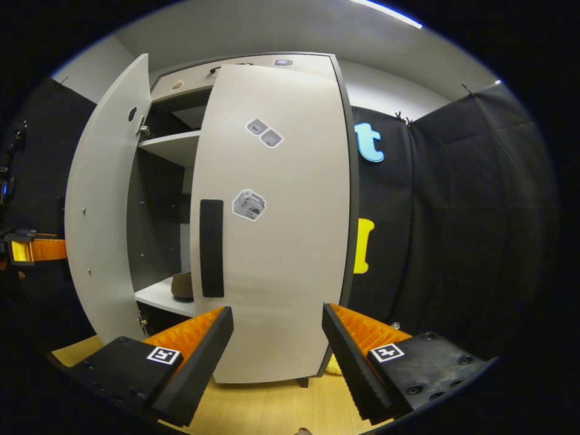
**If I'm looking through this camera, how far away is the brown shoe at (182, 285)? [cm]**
About 38.7 centimeters from the camera.

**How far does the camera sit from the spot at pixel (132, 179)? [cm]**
It's about 36.7 centimeters away.

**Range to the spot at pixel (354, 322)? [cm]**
About 10.7 centimeters.

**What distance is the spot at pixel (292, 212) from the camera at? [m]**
Around 0.312 meters.

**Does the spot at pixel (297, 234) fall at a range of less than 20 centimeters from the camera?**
No.

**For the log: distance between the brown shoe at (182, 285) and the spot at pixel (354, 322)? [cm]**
Best guess: 42.7 centimeters.

